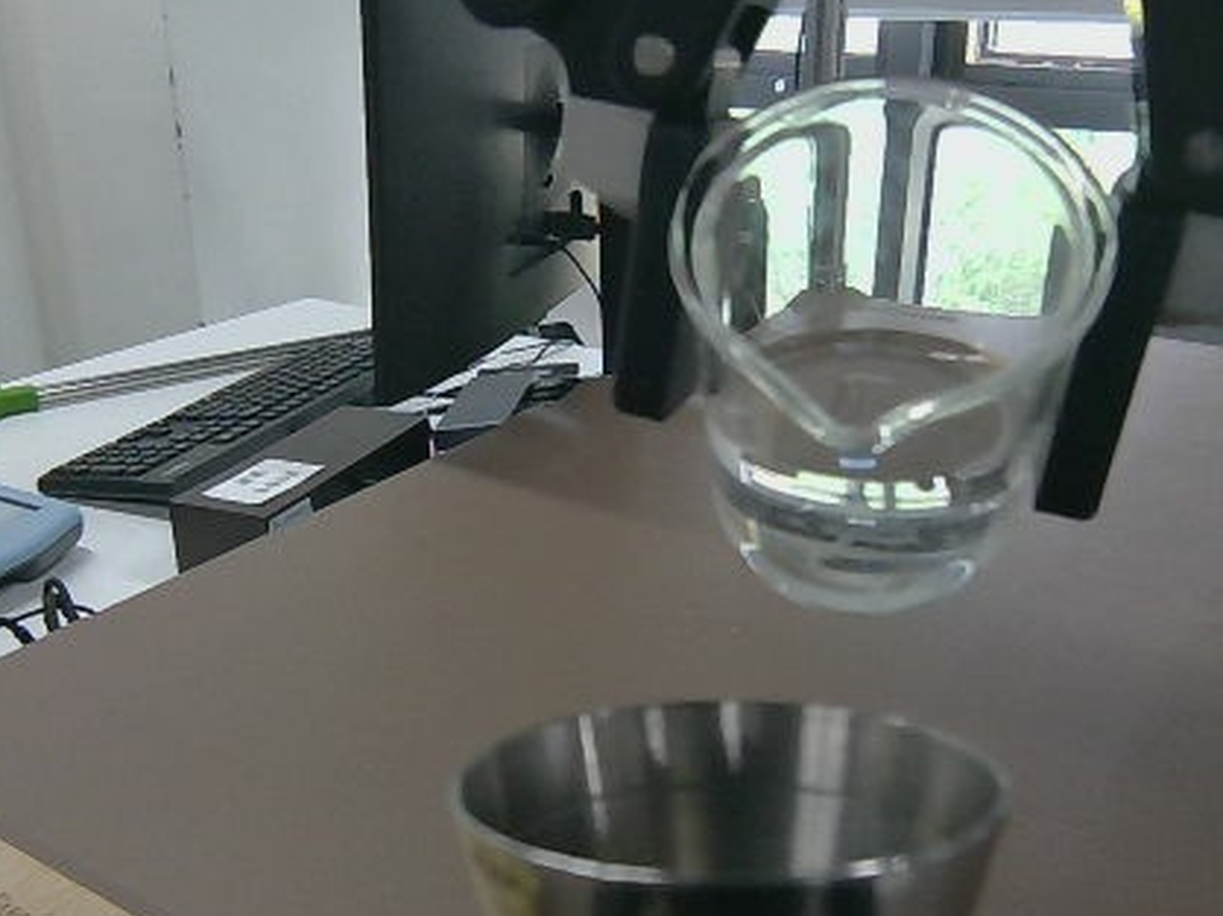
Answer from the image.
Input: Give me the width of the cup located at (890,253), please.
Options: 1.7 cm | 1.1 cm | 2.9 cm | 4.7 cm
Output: 4.7 cm
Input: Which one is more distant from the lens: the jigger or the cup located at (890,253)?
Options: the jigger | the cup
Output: the cup
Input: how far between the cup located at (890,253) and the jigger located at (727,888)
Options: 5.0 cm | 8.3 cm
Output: 8.3 cm
